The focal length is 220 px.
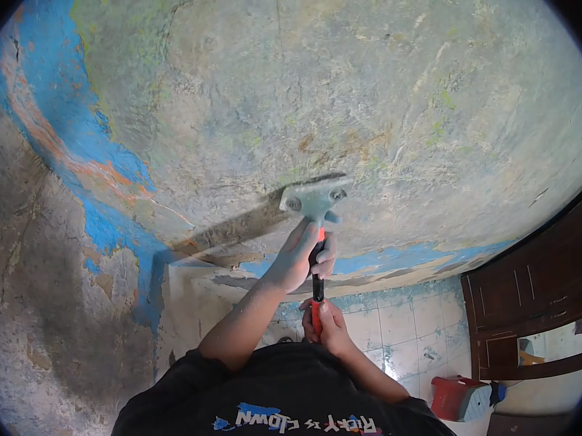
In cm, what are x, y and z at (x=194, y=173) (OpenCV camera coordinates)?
(-12.2, -5.8, 26.2)

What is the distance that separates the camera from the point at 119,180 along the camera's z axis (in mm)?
249

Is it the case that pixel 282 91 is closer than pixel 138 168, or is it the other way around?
pixel 282 91

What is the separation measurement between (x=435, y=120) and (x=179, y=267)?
2.405ft

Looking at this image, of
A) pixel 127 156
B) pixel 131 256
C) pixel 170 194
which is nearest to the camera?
pixel 127 156

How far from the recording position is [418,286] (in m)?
1.562

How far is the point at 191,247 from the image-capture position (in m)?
0.493

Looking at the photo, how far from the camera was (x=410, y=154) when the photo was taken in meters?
0.261

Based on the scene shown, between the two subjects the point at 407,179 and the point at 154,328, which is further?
the point at 154,328

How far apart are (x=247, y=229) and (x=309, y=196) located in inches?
6.75

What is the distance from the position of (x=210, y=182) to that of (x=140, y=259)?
0.347 metres

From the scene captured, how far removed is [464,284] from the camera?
5.046 ft

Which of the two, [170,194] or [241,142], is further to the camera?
[170,194]

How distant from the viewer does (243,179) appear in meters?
0.287

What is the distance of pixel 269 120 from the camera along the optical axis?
0.677 ft

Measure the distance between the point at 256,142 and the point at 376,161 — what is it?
0.502ft

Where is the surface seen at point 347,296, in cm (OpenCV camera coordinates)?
(41.0, 55.8, 150.5)

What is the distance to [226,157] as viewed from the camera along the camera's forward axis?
24.6 cm

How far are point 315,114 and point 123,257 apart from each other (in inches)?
18.60

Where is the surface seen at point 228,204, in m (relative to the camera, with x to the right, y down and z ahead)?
(-0.097, -0.022, 0.336)

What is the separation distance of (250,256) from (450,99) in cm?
53.8

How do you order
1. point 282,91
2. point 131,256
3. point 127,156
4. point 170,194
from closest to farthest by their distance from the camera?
point 282,91 → point 127,156 → point 170,194 → point 131,256

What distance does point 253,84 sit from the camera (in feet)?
0.552
